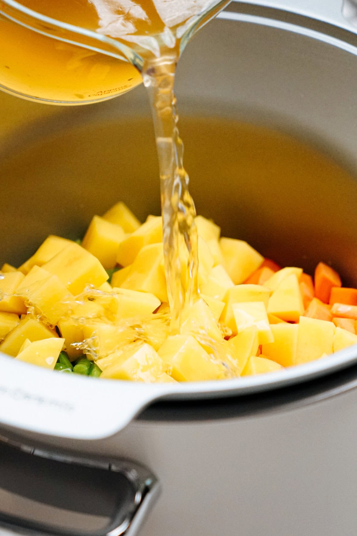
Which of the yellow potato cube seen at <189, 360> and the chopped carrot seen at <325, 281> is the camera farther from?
The chopped carrot is the more distant one.
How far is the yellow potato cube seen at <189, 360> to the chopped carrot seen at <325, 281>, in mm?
109 mm or so.
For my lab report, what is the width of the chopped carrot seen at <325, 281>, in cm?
Probably around 1.3 cm.
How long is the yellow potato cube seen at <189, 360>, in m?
close to 0.027 m
